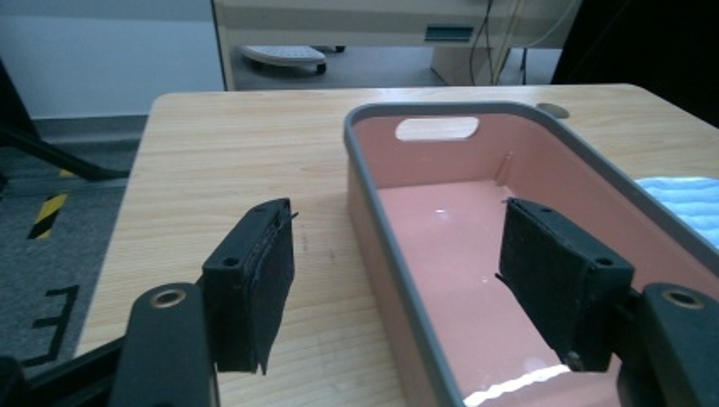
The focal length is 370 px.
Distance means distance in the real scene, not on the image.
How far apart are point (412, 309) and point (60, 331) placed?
37.70 inches

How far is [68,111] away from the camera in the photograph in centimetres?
124.8

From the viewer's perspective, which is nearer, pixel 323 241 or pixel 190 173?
pixel 323 241

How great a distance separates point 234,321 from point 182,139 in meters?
0.381

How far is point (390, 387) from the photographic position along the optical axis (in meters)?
0.226

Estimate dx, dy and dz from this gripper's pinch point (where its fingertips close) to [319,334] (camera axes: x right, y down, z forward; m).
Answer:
(-0.037, 0.081, 0.134)

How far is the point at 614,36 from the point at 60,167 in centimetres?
185.0

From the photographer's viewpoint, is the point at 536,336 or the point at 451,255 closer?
the point at 536,336

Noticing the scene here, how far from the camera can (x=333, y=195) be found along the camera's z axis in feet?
1.165

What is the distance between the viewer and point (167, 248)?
289 mm

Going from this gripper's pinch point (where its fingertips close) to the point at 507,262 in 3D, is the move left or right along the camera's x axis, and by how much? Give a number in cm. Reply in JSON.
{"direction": "right", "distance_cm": 3.0}

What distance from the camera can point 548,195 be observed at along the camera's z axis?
1.091 ft

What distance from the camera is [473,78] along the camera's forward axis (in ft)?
5.720

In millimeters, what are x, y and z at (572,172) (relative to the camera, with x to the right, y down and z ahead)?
(178, -26, 306)

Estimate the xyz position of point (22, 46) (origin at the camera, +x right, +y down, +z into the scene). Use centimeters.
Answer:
(-100.7, -47.0, 109.4)

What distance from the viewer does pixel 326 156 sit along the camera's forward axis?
402 mm

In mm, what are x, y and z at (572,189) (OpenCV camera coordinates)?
(178, -12, 307)

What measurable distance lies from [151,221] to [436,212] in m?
0.250

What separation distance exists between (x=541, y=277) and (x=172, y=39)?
4.665 feet

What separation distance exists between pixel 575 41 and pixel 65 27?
1693mm

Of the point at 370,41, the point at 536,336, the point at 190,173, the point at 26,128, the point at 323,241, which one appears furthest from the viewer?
the point at 370,41

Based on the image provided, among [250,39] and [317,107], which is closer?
[317,107]

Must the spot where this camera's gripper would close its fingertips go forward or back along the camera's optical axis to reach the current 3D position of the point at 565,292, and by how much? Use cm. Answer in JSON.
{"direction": "back", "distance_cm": 3.9}

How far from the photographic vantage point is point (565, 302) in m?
0.074

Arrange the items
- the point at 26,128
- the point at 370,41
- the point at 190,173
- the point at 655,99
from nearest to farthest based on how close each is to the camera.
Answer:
the point at 190,173 → the point at 655,99 → the point at 26,128 → the point at 370,41

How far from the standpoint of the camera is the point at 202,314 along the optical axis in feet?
0.200

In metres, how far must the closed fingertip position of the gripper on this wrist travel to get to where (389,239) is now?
0.084
